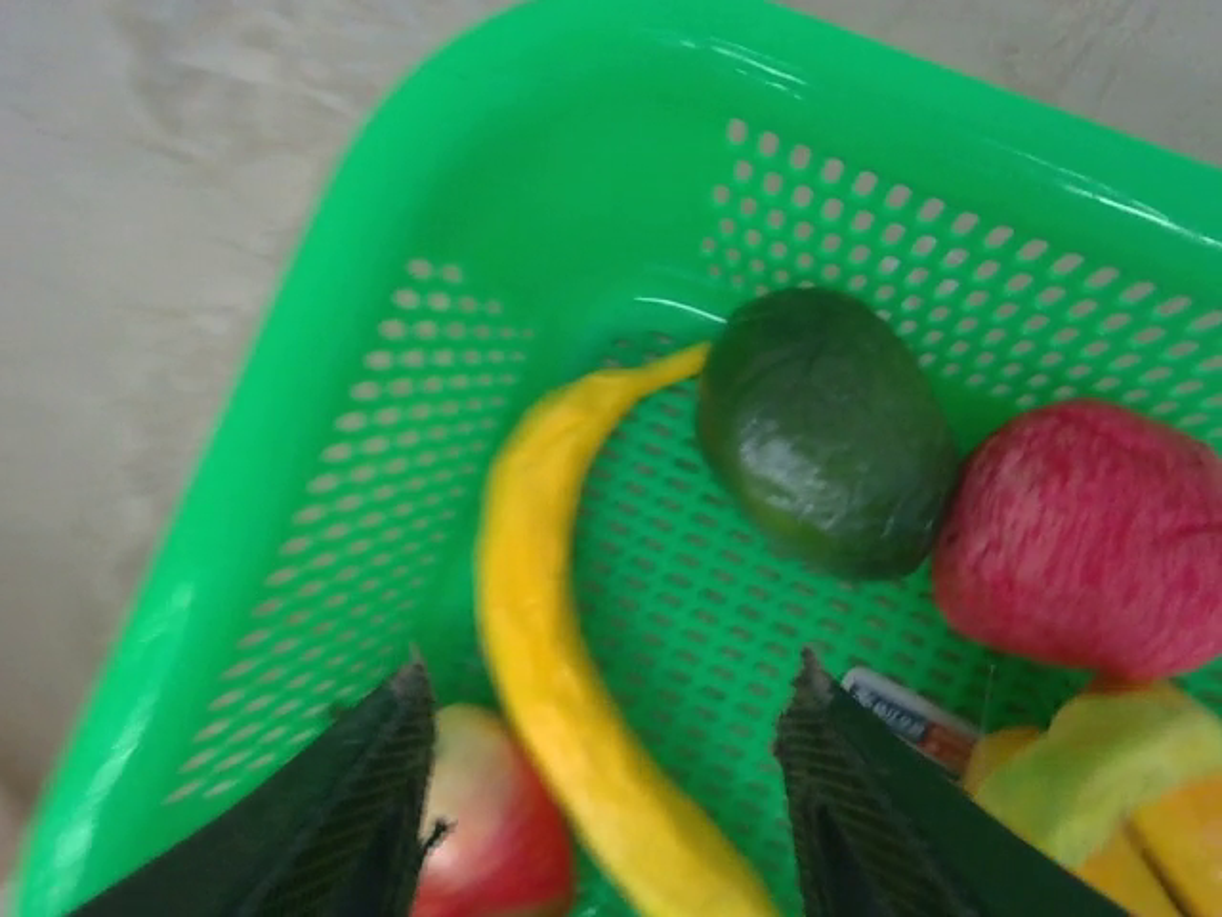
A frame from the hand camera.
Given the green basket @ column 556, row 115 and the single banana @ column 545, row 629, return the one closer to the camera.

the green basket

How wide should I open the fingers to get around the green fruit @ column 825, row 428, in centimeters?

7.3 centimeters

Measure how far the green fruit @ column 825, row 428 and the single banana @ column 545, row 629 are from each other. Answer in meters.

0.088 meters

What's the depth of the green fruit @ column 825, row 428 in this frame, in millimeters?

175 millimeters

